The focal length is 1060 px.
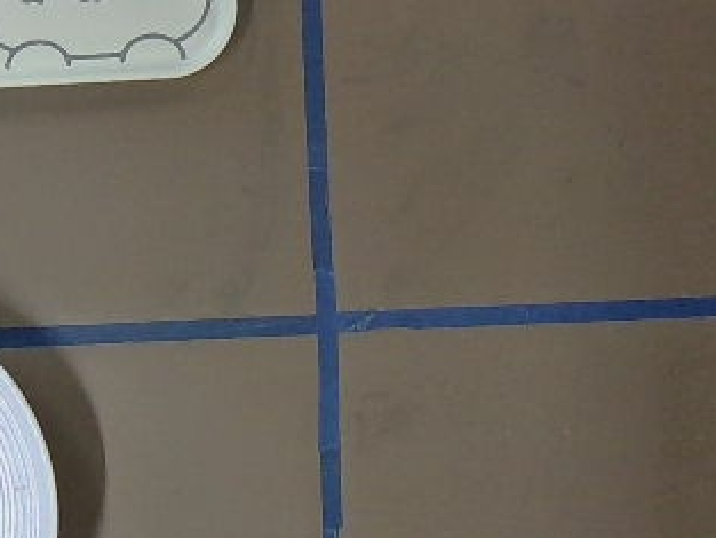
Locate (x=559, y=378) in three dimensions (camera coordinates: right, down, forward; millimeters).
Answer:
(101, 55, 536)

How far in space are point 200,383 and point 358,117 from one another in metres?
0.154

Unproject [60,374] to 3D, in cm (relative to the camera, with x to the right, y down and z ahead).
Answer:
(-14.8, 5.2, 52.2)

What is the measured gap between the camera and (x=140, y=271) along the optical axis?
0.523 meters

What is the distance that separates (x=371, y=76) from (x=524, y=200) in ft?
0.323

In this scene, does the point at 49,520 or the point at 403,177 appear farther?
the point at 403,177

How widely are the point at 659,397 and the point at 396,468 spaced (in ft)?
0.451

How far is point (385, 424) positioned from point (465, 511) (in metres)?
0.060

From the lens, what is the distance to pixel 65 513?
0.524m

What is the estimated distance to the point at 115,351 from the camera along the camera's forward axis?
523 millimetres

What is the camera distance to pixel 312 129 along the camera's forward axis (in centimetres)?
52.5

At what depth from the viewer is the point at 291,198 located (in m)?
0.526

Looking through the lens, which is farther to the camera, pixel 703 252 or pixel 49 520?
pixel 703 252

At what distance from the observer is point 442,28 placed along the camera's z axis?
1.731 ft

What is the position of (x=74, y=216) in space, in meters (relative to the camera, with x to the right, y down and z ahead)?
(-0.141, -0.026, 0.520)

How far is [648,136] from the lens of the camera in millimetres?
535

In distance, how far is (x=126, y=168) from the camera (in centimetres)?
52.1

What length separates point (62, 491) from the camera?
524mm

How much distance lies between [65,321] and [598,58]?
297 mm

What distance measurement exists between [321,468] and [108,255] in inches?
5.90
